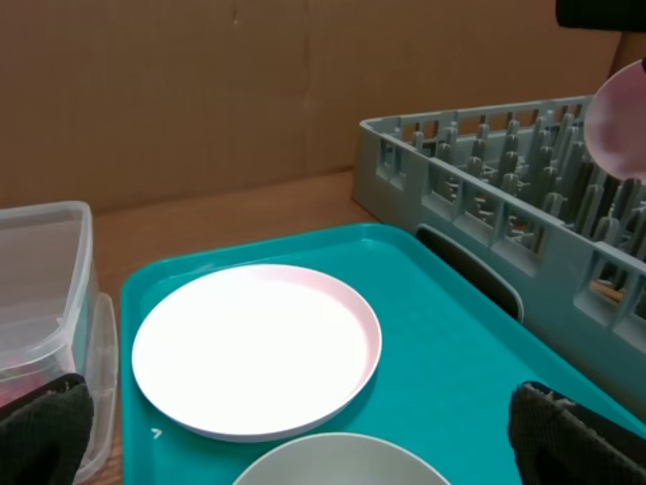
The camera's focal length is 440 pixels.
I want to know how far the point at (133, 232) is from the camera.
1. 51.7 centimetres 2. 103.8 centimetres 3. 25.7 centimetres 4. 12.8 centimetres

1. 51.7 centimetres

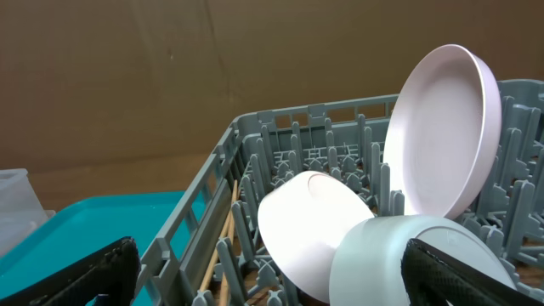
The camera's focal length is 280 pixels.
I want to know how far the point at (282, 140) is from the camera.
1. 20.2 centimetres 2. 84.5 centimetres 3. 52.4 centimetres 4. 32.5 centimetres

3. 52.4 centimetres

